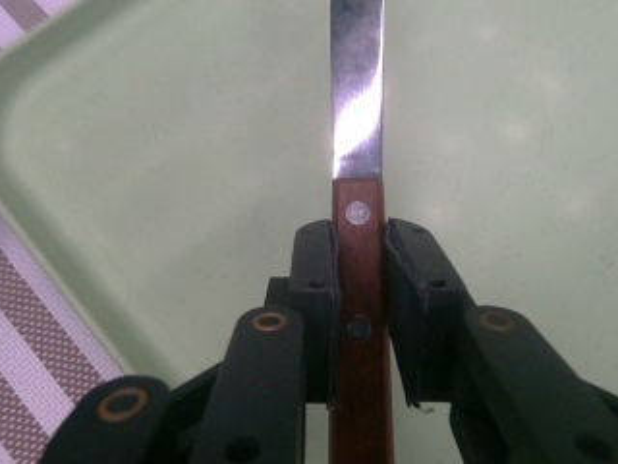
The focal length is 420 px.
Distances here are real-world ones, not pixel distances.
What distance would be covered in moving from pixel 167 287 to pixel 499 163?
12.4cm

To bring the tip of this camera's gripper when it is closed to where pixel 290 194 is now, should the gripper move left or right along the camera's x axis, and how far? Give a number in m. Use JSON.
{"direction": "left", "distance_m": 0.018}

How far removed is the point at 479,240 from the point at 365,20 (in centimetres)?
8.4

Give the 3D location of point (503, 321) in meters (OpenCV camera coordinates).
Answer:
(0.032, 0.015, 0.067)

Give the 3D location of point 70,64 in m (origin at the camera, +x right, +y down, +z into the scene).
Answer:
(-0.091, -0.064, 0.161)

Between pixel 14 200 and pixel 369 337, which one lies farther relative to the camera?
pixel 14 200

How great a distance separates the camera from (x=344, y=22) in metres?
0.10

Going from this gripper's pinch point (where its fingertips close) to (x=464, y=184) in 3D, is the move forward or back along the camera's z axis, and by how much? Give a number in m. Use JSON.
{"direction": "forward", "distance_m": 0.035}

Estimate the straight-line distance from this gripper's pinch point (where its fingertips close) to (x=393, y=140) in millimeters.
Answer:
60

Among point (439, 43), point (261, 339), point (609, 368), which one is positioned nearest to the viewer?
point (261, 339)

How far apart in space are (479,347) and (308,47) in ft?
0.45

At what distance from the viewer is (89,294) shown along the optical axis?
0.13 metres

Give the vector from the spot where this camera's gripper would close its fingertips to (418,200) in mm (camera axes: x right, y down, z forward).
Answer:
(27, -19, 34)

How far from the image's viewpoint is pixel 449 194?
14.7cm

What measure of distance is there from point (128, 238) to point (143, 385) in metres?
0.10

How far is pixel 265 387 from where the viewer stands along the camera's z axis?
0.183 feet

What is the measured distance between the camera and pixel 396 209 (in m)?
0.15

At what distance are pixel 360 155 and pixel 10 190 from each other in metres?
0.12

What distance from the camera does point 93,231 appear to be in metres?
0.14

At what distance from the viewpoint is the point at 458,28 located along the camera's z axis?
165 mm

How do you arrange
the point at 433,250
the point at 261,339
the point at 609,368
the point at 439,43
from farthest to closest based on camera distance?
the point at 439,43 → the point at 609,368 → the point at 433,250 → the point at 261,339

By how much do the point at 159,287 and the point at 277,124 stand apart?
71 millimetres

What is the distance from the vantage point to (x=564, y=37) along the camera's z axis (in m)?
0.16

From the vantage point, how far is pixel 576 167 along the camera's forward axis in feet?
0.49

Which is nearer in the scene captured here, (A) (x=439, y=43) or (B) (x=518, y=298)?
(B) (x=518, y=298)

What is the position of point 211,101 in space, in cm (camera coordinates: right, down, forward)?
(-3.6, -4.9, 15.7)

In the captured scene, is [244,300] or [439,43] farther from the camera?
[439,43]
